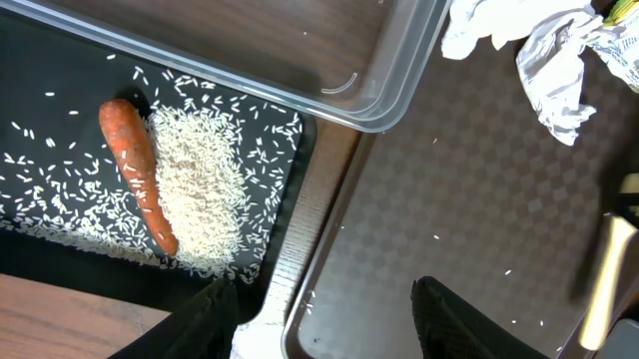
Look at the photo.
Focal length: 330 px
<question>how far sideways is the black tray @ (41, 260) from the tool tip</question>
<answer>Left: 225 mm</answer>
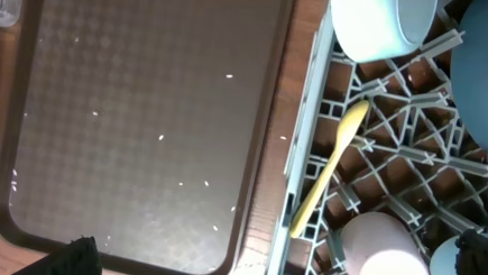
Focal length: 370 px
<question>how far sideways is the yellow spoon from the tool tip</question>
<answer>Right: 80 mm</answer>
